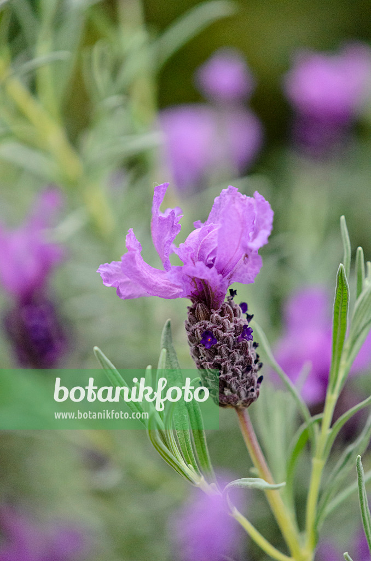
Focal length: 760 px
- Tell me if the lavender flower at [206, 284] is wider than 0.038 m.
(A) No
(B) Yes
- A
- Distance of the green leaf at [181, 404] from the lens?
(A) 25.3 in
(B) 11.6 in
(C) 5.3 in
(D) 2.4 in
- C
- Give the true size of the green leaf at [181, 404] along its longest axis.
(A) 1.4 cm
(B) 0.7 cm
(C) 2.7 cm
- C
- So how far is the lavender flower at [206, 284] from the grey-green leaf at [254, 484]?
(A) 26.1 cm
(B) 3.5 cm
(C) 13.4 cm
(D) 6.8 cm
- B
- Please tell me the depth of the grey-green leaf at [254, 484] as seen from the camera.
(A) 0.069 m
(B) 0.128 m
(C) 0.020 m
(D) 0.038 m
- B
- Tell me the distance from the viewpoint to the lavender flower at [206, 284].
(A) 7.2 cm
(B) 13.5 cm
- B
